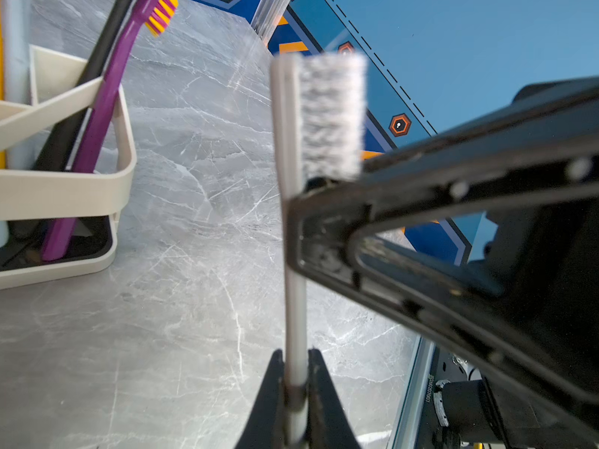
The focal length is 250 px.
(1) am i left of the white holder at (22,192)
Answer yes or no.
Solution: No
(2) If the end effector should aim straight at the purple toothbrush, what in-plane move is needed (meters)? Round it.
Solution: Left 0.16 m; up 0.01 m
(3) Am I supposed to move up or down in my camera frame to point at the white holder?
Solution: Up
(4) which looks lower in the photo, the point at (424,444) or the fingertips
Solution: The point at (424,444)
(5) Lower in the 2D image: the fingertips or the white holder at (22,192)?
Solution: The fingertips
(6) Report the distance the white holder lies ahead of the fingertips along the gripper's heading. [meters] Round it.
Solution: 0.04 m
